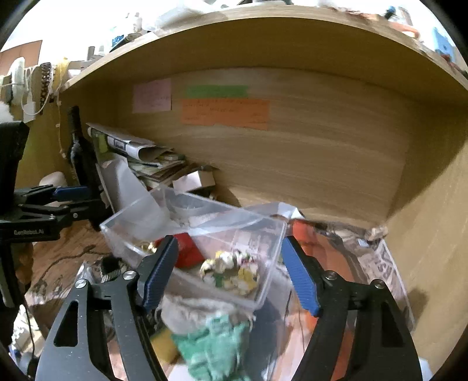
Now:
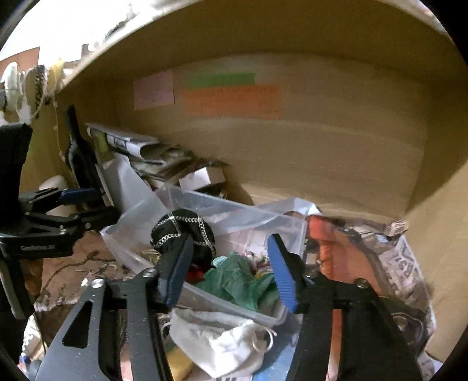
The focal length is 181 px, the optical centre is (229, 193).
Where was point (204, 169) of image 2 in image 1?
[196, 173]
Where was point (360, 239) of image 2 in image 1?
[341, 242]
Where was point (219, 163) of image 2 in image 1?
[210, 168]
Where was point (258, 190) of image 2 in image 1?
[245, 194]
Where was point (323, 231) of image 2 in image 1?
[305, 234]
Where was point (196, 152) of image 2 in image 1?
[189, 156]
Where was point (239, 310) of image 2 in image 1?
[222, 295]
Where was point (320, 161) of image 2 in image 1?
[303, 169]
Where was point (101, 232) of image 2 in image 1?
[99, 226]
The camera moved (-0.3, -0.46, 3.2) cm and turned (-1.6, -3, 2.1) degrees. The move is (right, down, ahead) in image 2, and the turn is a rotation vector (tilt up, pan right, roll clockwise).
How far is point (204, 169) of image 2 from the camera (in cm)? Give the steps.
Same point in image 1: (196, 173)
Lens distortion: small
With the camera's turn undone = (196, 173) rotated by (1.6, 3, -2.1) degrees = (205, 169)
Parallax in x = 205 - 204 = 1 px, too small to triangulate
Estimated depth ≈ 34.2 cm
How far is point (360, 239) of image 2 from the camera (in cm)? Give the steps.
Same point in image 1: (341, 242)
Lens distortion: too large to triangulate
Estimated depth ≈ 30.5 cm
